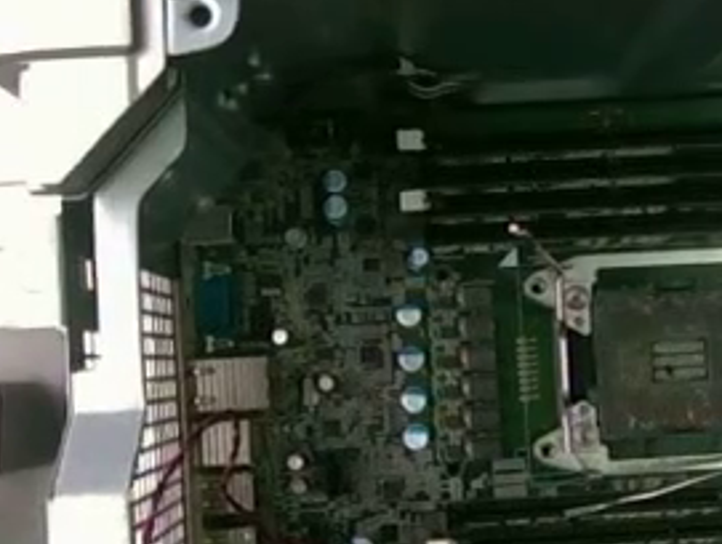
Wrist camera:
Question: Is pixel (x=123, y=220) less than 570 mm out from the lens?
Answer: yes

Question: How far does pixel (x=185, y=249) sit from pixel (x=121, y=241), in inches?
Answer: 5 in

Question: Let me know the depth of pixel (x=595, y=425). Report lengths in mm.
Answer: 353 mm

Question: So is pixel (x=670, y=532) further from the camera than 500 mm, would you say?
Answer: no

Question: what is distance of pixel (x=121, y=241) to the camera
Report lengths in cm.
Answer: 23 cm

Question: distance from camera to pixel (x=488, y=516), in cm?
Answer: 35 cm

